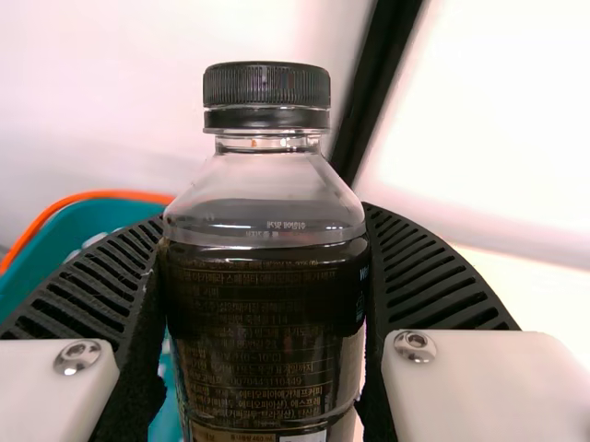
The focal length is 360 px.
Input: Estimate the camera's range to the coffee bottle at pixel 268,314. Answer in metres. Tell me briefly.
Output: Approximately 0.088 m.
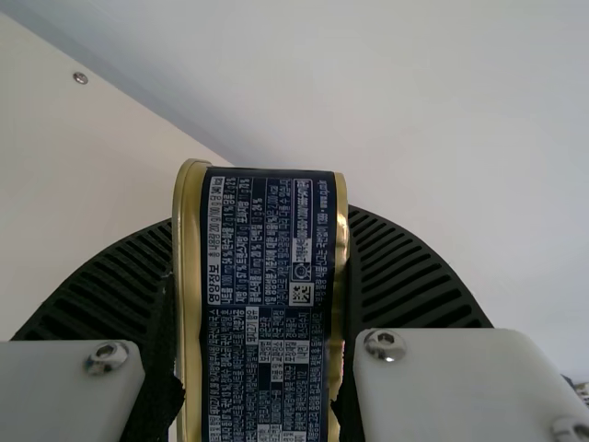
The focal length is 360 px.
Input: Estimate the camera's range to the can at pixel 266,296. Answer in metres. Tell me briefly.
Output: Approximately 0.102 m.
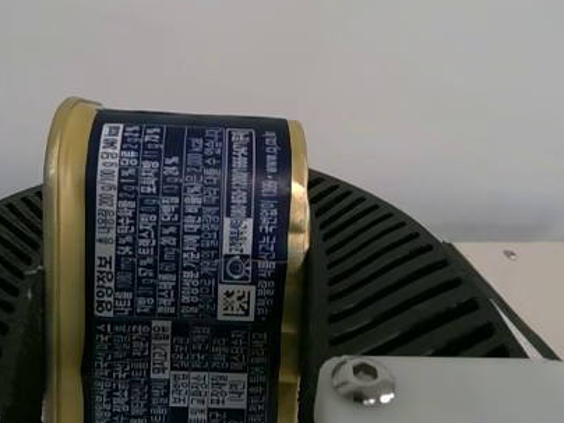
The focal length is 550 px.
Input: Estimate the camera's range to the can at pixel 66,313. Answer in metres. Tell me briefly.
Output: Approximately 0.097 m.
